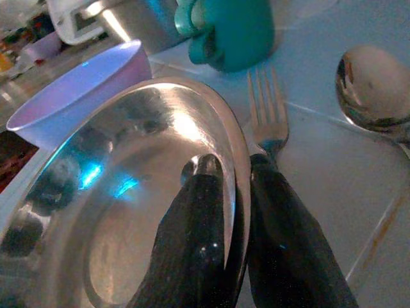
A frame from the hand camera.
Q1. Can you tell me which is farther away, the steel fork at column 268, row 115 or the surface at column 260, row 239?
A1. steel fork at column 268, row 115

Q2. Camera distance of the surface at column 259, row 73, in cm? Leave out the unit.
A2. 22.2

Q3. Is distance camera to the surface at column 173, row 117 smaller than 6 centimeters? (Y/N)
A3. N

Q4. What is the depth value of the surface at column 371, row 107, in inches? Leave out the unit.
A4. 4.9

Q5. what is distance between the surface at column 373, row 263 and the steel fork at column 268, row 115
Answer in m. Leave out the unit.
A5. 0.103

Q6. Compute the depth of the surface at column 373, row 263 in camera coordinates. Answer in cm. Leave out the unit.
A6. 9.3

